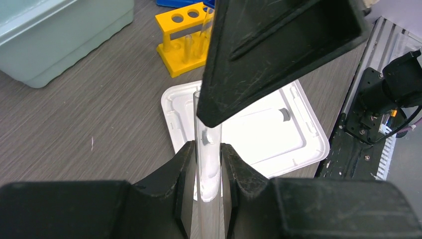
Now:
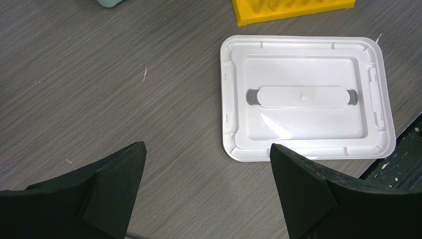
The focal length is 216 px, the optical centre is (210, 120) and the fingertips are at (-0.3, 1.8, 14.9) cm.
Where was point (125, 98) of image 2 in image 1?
[75, 173]
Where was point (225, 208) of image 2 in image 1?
out of view
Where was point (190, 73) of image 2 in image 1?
[138, 131]
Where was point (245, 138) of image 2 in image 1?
[206, 178]
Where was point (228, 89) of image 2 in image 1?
[177, 136]
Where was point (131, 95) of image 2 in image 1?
[82, 168]
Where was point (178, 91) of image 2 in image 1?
[130, 151]
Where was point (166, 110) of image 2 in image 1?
[123, 173]
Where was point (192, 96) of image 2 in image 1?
[145, 152]
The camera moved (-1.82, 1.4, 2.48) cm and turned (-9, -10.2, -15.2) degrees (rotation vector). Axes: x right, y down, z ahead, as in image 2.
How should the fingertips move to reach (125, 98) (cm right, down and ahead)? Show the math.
Match in image 1: (75, 173)
Lens distortion: small
Without the rotation = (75, 173) rotated by (9, 10.2, 15.2) degrees = (121, 107)
Parallax in y = 107 - 98 = 9 px, too small to triangulate
Depth ≈ 36.4 cm
Right of the camera ≈ -14.6 cm
Down from the camera ≈ -3.7 cm
From the fingertips = (right, down, depth) - fingertips = (-14.6, -3.7, 36.4) - (-0.3, 1.8, 14.9) = (-14.3, -5.5, 21.5) cm
Would the fingertips close on that exact spot? no
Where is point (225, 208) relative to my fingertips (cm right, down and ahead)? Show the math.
Match in image 1: out of view, so can't triangulate
Depth ≈ 34.3 cm
Right of the camera ≈ 2.3 cm
Down from the camera ≈ 14.1 cm
From the fingertips = (right, down, depth) - fingertips = (2.3, 14.1, 34.3) - (-0.3, 1.8, 14.9) = (2.6, 12.3, 19.4) cm
Would the fingertips close on that exact spot? no
